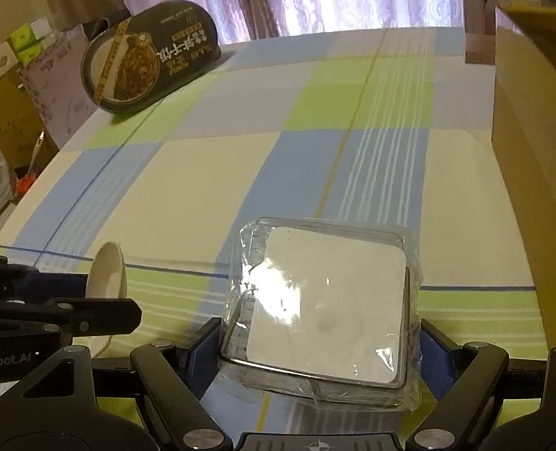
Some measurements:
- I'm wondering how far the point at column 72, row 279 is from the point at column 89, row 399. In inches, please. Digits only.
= 6.5
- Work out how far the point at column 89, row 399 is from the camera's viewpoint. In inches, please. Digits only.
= 2.6
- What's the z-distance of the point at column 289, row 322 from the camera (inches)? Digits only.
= 4.9
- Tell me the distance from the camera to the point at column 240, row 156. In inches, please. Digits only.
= 15.2
